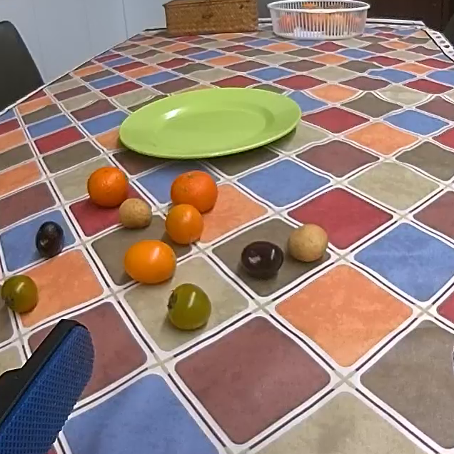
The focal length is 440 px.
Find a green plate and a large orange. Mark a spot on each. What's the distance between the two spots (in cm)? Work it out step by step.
Green plate: pixel (202, 123), depth ≈ 54.5 cm
Large orange: pixel (194, 187), depth ≈ 35.9 cm
Gap in the image plane ≈ 8.6 cm
Depth gap = 54.5 - 35.9 = 18.6 cm
Straight-line distance = sqrt(gap in the image plane^2 + depth gap^2) = sqrt(8.6^2 + 18.6^2) = 20.5 cm
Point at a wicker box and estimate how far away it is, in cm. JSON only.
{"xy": [198, 13], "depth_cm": 110.3}
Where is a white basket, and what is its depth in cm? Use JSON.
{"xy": [309, 20], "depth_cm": 95.9}
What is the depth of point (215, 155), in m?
0.427
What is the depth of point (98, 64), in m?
0.918
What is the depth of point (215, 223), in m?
0.360
